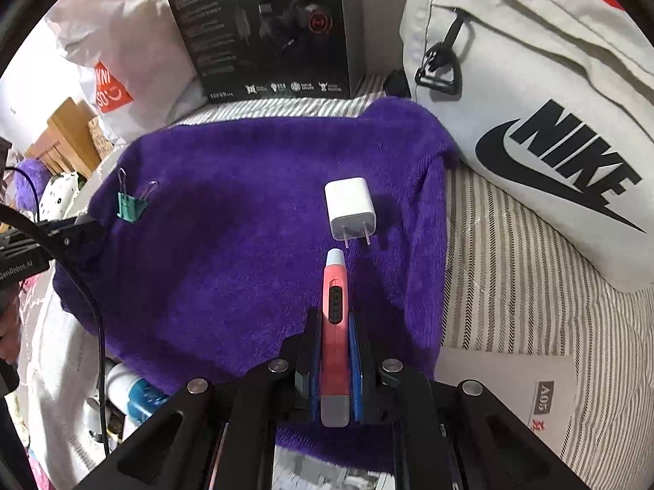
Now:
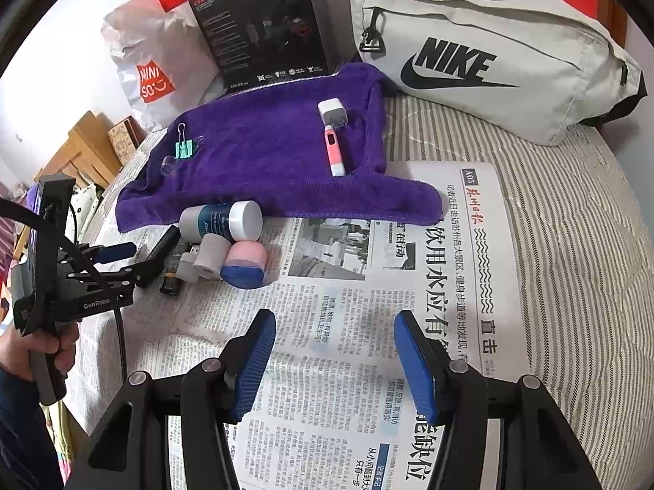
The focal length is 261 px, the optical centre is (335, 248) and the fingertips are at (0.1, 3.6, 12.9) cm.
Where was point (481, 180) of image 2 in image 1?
[554, 405]
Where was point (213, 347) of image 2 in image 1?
out of view
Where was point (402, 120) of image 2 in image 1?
[465, 232]
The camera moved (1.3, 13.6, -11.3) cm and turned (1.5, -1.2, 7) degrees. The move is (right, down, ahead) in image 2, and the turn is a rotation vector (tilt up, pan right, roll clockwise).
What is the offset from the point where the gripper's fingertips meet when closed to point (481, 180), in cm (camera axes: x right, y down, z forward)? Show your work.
In image 1: (554, 405)
Lens distortion: too large to triangulate
Depth by eye ≈ 19.9 cm
Right of the camera ≈ 12.9 cm
Down from the camera ≈ -6.0 cm
From the fingertips = (right, down, depth) - fingertips = (12.9, -6.0, 19.9) - (0.1, 3.6, 12.9) = (12.8, -9.6, 7.0) cm
If I closed now, would that point be between the fingertips? no
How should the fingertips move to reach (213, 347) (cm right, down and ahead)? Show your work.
In image 1: out of view, so can't triangulate
Depth by eye ≈ 17.1 cm
Right of the camera ≈ -9.2 cm
Down from the camera ≈ 7.5 cm
From the fingertips = (right, down, depth) - fingertips = (-9.2, 7.5, 17.1) - (0.1, 3.6, 12.9) = (-9.3, 3.9, 4.2) cm
If I closed now, would that point be between the fingertips? no
